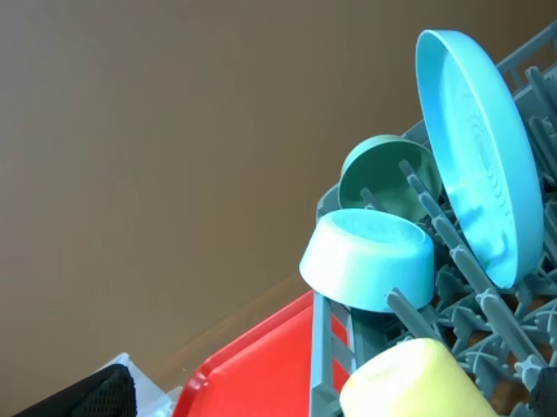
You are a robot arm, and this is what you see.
> Along the gripper frame's vertical axis, how far is the yellow cup located at (x=422, y=402) from where the gripper points? I need it in centimetres.
down by 6.9
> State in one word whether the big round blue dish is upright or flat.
Upright
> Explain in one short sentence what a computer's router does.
A router passes data between networks, such as a home network and the internet.
> How far is the yellow cup located at (x=422, y=402) in front of your fingers, counting only the gripper's forward direction? I need it in centimetres. Digits only.
6.1
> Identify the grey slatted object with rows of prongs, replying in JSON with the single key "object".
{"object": "dish rack"}
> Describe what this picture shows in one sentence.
A grey dish rack holds colourful dishes, including a blue plate, blue and green bowls and a yellow cup-like item, next to a red tray or bin by a plain brownish wall.
> Side of the yellow cup located at (x=422, y=402) with respect to the end effector: left or right?
right
